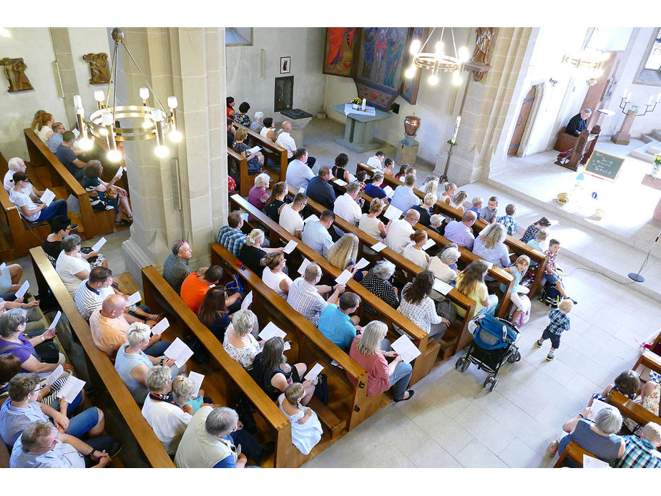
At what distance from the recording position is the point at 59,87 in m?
9.01

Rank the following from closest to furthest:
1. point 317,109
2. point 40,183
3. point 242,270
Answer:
point 242,270
point 40,183
point 317,109

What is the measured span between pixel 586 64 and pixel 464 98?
232 centimetres

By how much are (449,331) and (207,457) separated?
139 inches

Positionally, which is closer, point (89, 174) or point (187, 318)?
point (187, 318)

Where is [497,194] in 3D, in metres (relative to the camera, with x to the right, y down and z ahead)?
(3.49, -1.12, 9.93)

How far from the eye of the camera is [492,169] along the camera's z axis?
10312 millimetres

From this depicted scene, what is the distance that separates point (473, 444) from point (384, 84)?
891cm

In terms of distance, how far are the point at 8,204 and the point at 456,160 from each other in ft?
26.5

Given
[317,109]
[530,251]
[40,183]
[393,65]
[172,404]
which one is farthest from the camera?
[317,109]

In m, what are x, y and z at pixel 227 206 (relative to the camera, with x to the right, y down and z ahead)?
(-1.35, -0.54, 6.21)

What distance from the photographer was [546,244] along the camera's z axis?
7023 millimetres

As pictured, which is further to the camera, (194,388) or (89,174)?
(89,174)

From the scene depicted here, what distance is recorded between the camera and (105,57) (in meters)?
9.36

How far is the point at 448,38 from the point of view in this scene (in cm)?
986

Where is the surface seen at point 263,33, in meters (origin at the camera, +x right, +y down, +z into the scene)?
(-1.57, -5.04, 11.16)

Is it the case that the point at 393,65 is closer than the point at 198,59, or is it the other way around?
the point at 198,59

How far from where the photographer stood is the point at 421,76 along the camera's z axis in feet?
35.2

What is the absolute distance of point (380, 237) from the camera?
21.9 ft

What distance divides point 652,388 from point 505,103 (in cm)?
639

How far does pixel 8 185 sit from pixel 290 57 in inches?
301

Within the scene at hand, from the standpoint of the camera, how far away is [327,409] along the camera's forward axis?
478 cm

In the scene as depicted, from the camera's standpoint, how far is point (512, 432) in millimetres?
4977
